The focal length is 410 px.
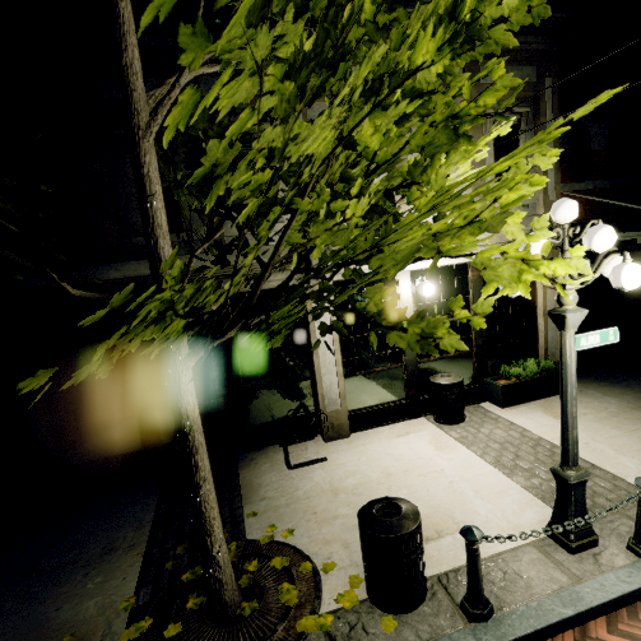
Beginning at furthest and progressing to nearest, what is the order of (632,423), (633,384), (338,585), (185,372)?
(633,384) → (632,423) → (338,585) → (185,372)

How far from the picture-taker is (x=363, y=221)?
112 inches

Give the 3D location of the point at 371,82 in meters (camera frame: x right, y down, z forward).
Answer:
(0.27, -1.23, 2.12)

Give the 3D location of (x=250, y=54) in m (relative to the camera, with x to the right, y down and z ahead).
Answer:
(-0.18, -0.67, 1.04)

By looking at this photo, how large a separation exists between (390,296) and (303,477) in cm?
361

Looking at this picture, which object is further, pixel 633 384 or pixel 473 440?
pixel 633 384

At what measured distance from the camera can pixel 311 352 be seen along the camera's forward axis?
294 inches

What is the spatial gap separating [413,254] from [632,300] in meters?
11.1

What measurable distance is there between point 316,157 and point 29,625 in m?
5.53

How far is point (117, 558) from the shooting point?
518 cm

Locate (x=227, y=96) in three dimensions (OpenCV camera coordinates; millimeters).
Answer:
(-242, -586, 1082)

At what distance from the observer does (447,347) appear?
8.55 feet

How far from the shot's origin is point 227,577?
13.3 feet

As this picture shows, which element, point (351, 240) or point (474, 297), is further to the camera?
point (474, 297)

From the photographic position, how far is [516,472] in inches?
232

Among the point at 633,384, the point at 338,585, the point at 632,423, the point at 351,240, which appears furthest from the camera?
the point at 633,384

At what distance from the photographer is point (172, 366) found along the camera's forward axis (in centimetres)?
366

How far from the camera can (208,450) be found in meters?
7.57

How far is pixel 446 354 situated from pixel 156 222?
21.0 feet

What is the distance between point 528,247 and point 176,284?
2.25 metres

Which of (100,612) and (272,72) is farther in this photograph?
(100,612)

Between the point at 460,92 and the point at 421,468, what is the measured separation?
5.26m

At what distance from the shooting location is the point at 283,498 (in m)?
6.01
